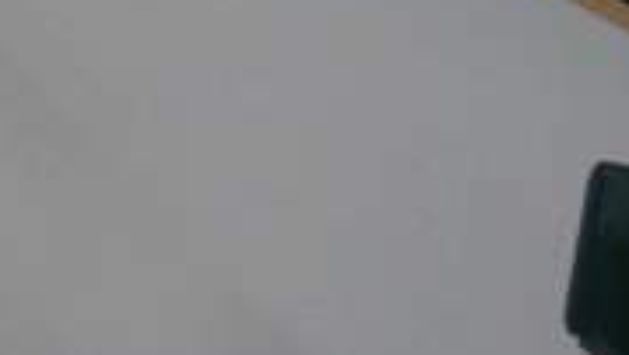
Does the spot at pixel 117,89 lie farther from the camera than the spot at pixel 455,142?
No
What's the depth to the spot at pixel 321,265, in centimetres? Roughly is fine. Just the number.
24
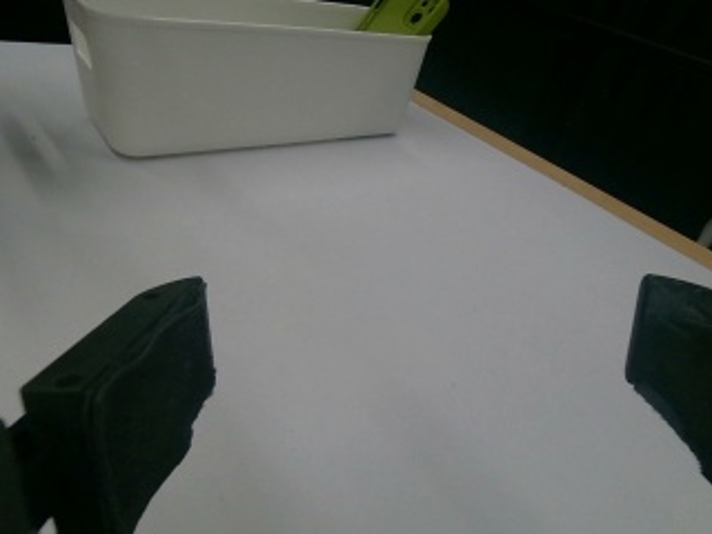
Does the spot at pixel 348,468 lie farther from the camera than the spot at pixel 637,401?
No
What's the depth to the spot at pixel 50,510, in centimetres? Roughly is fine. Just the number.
6
